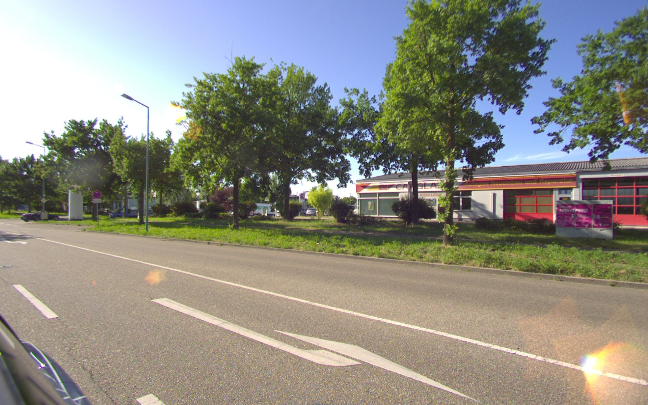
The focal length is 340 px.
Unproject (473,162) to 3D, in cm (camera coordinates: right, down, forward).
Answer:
(849, -206, 1848)

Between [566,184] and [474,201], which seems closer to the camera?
[566,184]

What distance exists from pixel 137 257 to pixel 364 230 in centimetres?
1344

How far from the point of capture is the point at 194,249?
46.3 ft

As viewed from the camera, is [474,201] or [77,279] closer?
[77,279]

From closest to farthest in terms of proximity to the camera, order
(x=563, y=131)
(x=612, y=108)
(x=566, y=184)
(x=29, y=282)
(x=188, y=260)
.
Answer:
(x=29, y=282) → (x=188, y=260) → (x=612, y=108) → (x=563, y=131) → (x=566, y=184)

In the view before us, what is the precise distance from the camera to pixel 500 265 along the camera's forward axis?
29.9ft

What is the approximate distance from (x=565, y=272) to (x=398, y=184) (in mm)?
26124

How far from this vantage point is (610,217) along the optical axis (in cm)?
1424

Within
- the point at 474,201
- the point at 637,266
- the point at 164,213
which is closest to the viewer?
the point at 637,266

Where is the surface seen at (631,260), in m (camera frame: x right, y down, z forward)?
(8.16, 1.51, 8.79)

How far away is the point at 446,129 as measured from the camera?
36.3 feet

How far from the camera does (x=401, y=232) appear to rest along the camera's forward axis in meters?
19.6

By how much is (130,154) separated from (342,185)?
17.6 meters

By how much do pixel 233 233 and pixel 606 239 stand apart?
1754cm

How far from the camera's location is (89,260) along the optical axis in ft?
33.7

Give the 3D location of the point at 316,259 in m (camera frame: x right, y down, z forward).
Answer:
(-0.09, 1.93, 11.50)

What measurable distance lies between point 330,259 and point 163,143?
2163cm

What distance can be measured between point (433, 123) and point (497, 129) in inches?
78.9

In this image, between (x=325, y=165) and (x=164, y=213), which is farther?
(x=164, y=213)

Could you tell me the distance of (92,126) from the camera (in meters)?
33.6

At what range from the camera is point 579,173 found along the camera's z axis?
82.3 ft

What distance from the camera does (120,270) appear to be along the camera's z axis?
337 inches
